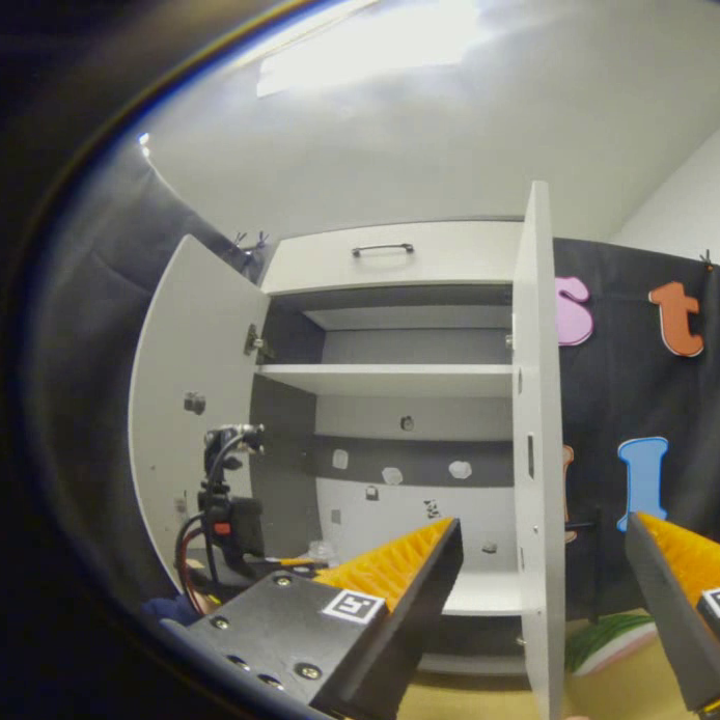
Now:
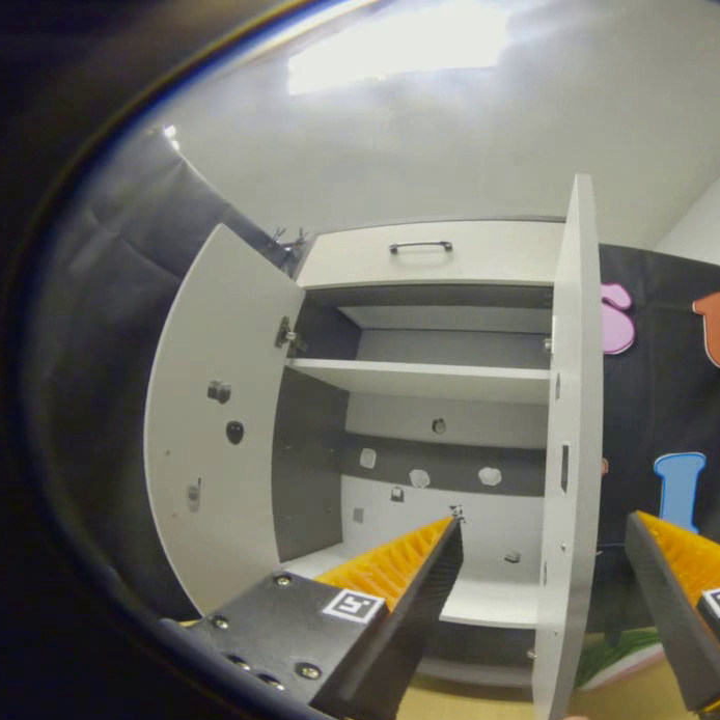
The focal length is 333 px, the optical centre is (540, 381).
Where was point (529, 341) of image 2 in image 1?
[490, 337]
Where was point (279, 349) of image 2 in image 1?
[248, 356]
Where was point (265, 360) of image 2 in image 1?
[235, 368]
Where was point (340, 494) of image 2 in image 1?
[316, 496]
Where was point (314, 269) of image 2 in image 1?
[278, 274]
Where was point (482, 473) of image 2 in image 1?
[453, 467]
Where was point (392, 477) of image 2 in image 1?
[366, 477]
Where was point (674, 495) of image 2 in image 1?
[640, 479]
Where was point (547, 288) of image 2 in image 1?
[506, 286]
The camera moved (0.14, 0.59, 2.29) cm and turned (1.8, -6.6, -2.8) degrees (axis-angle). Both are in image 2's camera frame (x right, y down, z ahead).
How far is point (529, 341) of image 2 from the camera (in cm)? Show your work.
Match in image 1: (490, 337)
Lens distortion: small
With the camera's turn undone = (490, 337) rotated by (-1.8, 6.6, 2.8) degrees = (531, 347)
Shift in y = 347 - 341 = 6 px, too small to triangulate
Estimated depth ≈ 75.1 cm
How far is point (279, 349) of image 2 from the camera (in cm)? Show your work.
Match in image 1: (248, 356)
Lens distortion: too large to triangulate
Estimated depth ≈ 41.9 cm
